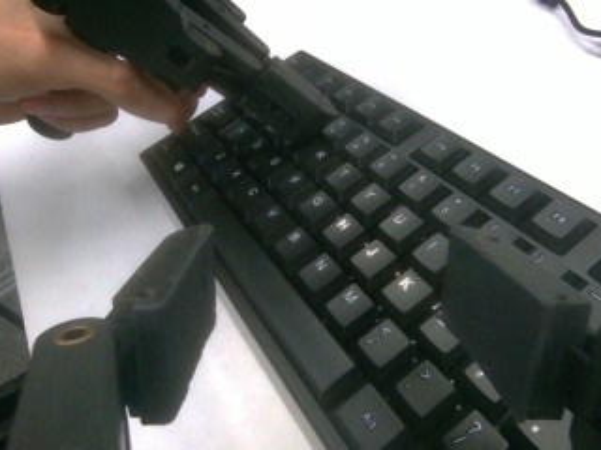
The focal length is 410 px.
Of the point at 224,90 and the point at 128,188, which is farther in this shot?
the point at 128,188

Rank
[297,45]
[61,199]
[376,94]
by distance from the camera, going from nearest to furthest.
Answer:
[376,94], [61,199], [297,45]

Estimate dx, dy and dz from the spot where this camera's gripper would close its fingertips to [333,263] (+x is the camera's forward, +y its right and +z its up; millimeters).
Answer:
(51, 6, -9)

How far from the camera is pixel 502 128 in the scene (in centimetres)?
21.5

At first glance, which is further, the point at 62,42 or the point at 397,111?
the point at 397,111

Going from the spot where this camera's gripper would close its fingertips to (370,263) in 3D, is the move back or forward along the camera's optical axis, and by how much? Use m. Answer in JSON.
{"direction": "forward", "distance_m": 0.046}

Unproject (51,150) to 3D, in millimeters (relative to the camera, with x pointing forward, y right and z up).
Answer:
(304, -189, 56)

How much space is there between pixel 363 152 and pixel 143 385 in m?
0.152

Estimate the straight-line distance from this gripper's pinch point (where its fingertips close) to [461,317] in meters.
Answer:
0.039

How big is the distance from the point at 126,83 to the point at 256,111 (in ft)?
0.194

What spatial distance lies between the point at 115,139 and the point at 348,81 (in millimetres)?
173

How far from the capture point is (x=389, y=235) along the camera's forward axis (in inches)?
6.44

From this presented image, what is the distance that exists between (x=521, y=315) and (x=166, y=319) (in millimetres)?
60

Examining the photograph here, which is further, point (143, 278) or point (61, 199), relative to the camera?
point (61, 199)

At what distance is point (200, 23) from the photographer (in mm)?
173

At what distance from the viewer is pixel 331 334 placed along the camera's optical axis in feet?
0.493

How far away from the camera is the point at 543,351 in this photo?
0.066m

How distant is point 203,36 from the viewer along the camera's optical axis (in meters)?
0.170

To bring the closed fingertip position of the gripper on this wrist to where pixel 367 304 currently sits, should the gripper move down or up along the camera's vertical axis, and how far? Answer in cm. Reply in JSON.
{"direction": "down", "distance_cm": 2.2}

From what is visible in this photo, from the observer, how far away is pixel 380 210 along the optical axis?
6.84 inches

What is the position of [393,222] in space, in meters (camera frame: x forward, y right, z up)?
(0.167, 0.038, 0.001)

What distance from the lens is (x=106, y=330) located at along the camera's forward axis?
6.6 cm

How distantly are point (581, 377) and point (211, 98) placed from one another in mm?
284

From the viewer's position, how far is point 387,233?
16.5cm

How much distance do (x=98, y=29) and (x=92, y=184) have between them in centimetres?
13.4

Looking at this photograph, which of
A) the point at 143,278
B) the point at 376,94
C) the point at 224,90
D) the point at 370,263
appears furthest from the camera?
the point at 376,94

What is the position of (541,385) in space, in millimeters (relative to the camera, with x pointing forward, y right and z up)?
(68, 40, -27)
